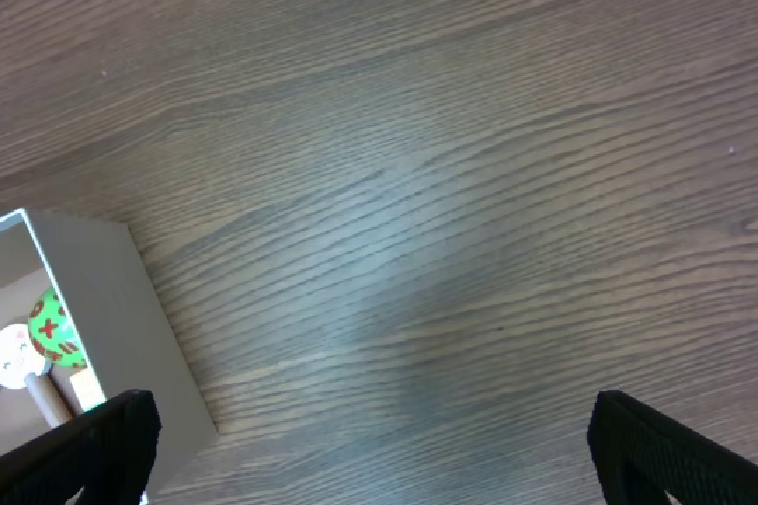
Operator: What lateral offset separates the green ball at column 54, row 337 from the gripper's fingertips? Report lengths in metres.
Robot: 0.208 metres to the left.
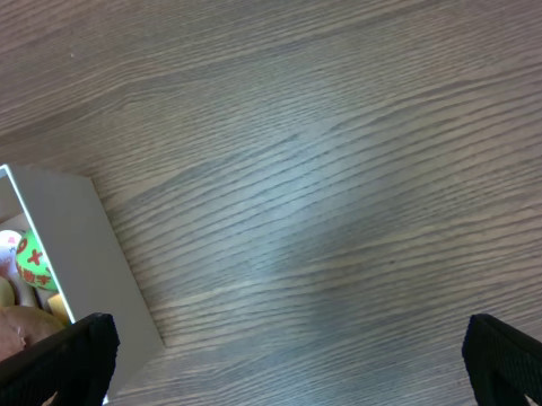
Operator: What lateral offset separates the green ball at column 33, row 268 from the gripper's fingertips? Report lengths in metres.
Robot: 0.207 metres to the left.
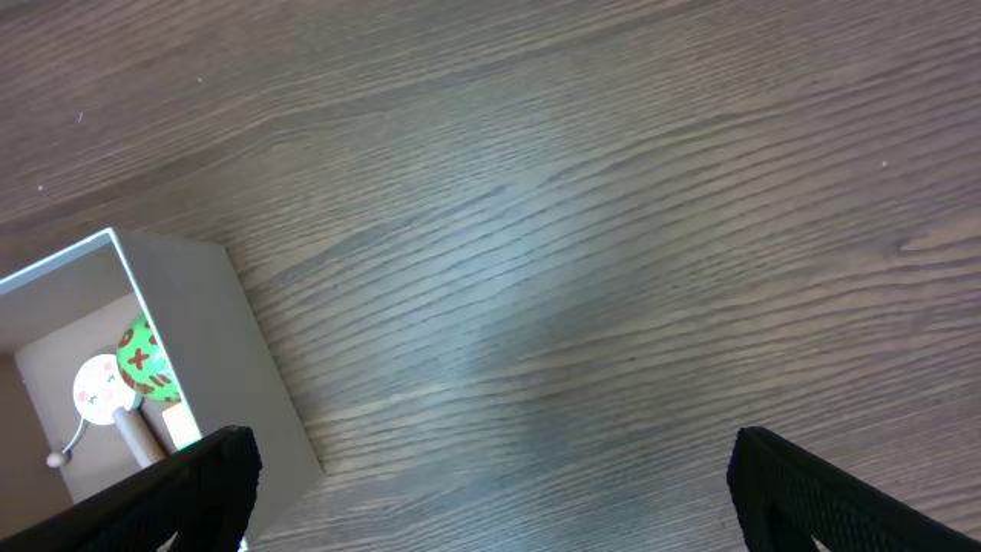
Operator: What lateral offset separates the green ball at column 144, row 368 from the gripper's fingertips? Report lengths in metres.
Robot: 0.208 metres to the left.
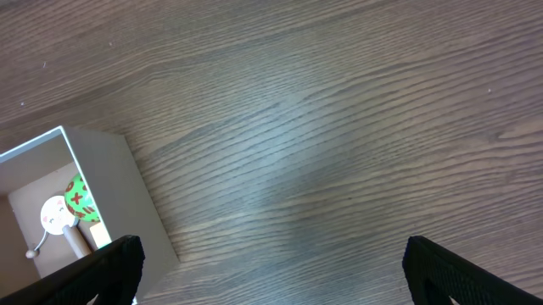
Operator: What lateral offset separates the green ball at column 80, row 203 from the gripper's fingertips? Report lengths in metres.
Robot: 0.208 metres to the left.
